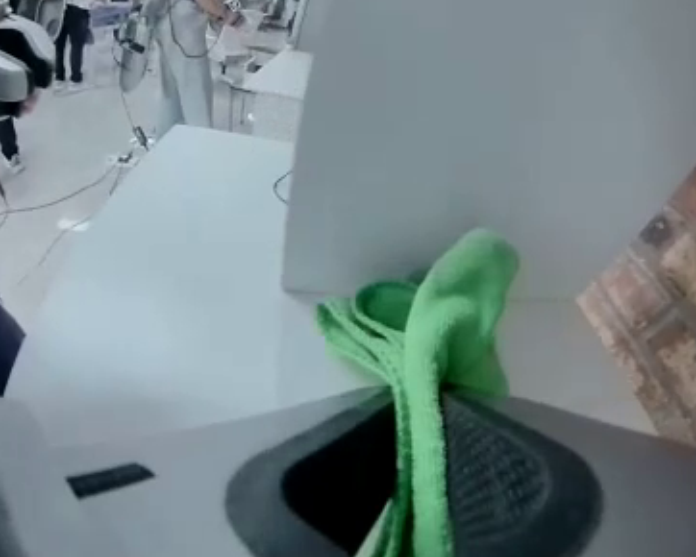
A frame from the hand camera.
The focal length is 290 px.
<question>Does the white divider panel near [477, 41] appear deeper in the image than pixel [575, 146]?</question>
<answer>no</answer>
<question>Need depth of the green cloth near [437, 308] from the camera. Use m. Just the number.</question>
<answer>0.108</answer>
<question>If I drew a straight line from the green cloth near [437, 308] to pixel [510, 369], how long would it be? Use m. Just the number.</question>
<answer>0.075</answer>
